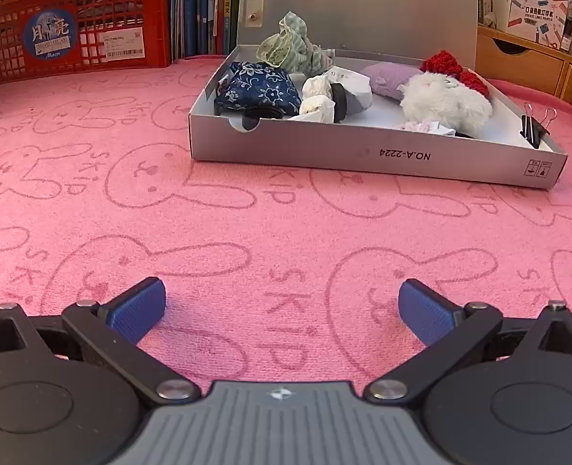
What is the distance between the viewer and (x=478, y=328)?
0.082 metres

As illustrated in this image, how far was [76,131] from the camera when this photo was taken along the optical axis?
0.272 meters

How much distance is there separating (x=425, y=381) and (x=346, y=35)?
0.434 meters

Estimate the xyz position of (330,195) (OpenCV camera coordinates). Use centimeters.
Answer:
(2.7, -2.3, 22.1)

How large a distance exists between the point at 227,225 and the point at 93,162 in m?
0.125

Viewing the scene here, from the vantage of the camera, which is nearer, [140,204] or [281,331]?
[281,331]

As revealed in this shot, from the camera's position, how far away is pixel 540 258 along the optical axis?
187 millimetres

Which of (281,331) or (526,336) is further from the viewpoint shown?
(281,331)

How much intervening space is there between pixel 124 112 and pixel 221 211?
0.183 metres

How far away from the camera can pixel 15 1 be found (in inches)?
12.84

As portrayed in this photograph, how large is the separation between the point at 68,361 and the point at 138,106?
1.012 feet

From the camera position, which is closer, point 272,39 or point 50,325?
point 50,325

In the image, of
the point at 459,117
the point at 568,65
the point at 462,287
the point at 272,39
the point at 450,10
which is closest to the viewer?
the point at 462,287

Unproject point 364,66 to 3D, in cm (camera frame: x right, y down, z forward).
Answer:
(9.4, -19.7, 39.2)

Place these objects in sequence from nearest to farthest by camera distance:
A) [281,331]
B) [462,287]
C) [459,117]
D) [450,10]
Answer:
1. [281,331]
2. [462,287]
3. [459,117]
4. [450,10]

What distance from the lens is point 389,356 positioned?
0.142 meters

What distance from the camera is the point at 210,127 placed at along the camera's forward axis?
0.222m

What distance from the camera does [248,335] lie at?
14.7 centimetres

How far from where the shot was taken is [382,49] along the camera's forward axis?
404 mm

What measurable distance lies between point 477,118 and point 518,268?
0.543 feet

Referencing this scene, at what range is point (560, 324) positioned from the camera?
0.253ft

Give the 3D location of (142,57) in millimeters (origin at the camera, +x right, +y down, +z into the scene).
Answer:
(-190, -227, 409)

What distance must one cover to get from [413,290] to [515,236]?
0.123 metres
